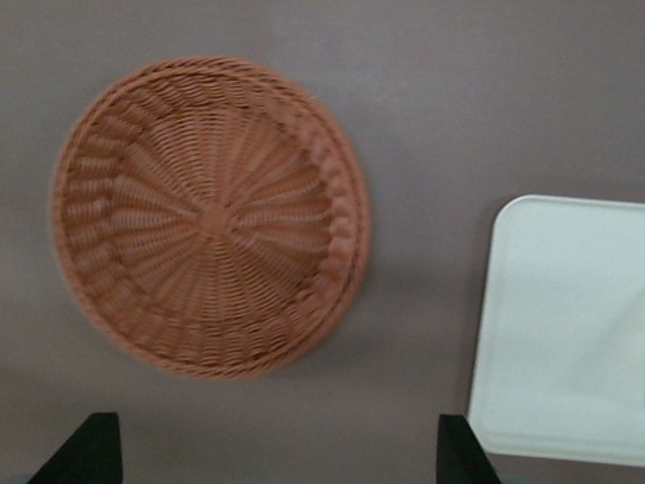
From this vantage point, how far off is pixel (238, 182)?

Pixel (238, 182) sits about 513 millimeters away.

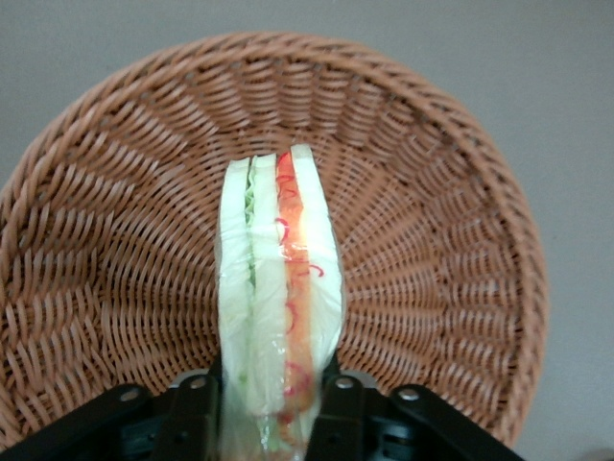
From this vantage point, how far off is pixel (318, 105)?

Pixel (318, 105) sits about 213 millimeters away.

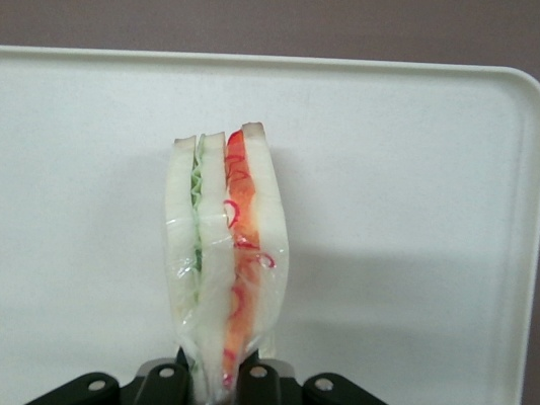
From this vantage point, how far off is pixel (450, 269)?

Pixel (450, 269) sits about 256 millimeters away.

